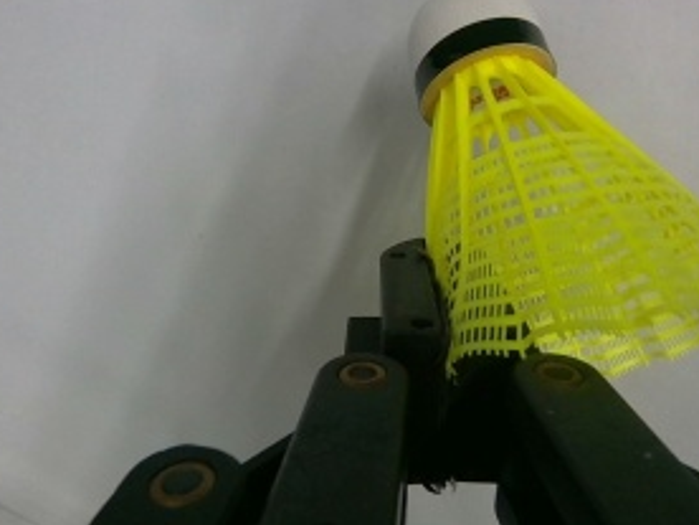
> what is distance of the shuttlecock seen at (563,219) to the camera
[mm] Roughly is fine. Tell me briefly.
80 millimetres.
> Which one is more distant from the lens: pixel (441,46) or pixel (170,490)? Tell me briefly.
Probably pixel (441,46).
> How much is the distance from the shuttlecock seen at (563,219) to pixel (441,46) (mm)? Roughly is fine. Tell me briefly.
Around 41 millimetres.
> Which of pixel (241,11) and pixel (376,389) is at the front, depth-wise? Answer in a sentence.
Pretty sure it's pixel (376,389).
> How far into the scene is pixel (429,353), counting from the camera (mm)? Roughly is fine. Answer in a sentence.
The camera is 81 millimetres from pixel (429,353).
